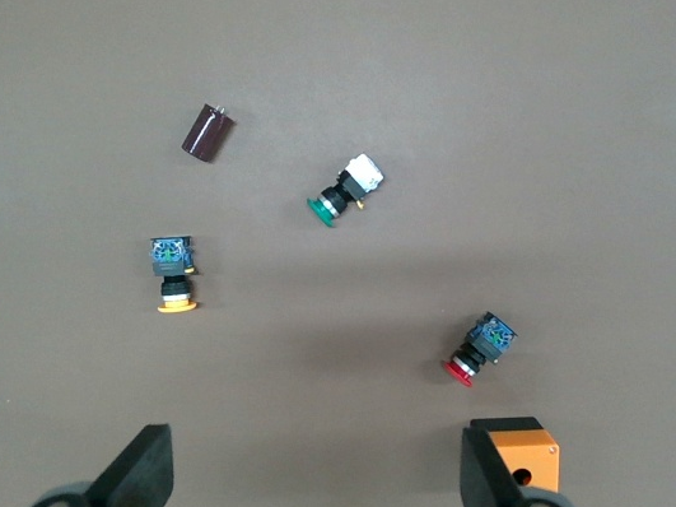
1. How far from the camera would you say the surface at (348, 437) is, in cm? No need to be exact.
Approximately 56 cm
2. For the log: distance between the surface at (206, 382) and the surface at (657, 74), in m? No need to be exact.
Approximately 0.58 m
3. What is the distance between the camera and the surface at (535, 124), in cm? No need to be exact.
Approximately 51 cm
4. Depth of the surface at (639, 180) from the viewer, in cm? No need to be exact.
Approximately 51 cm
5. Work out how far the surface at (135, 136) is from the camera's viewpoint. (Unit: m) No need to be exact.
Approximately 0.52 m
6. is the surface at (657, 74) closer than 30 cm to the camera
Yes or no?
No
